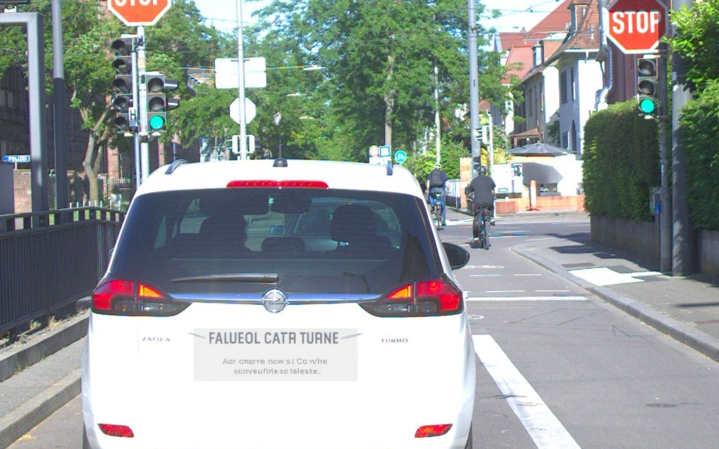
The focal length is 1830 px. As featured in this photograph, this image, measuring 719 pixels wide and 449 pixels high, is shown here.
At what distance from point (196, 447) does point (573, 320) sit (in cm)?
1247

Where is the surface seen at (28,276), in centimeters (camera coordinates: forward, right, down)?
(1422, -256, 40)

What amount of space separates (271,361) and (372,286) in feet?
1.76

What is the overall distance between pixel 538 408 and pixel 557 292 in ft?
38.3

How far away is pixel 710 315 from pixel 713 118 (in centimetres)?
561

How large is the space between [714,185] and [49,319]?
11.3m

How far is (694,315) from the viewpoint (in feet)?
61.9

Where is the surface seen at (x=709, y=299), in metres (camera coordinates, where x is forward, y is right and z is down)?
(20.54, 3.94, 0.83)

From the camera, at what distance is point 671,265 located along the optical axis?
28.0m

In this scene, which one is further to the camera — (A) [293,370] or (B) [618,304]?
(B) [618,304]

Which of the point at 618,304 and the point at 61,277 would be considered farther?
the point at 618,304

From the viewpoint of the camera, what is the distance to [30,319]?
14.2 metres

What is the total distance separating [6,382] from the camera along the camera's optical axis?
1243 cm

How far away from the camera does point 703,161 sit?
80.1 ft

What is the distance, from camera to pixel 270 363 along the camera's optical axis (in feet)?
25.7

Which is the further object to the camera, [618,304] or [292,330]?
[618,304]

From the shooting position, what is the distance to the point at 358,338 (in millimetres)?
7679

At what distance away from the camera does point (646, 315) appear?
2028 centimetres

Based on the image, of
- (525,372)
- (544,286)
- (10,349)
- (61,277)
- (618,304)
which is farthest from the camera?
(544,286)

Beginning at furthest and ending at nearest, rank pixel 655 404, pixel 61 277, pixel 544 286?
pixel 544 286
pixel 61 277
pixel 655 404

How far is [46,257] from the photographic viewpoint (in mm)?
14948

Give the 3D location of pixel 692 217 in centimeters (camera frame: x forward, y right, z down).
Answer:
(2822, 513, -11)

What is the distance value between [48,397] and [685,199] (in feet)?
51.9
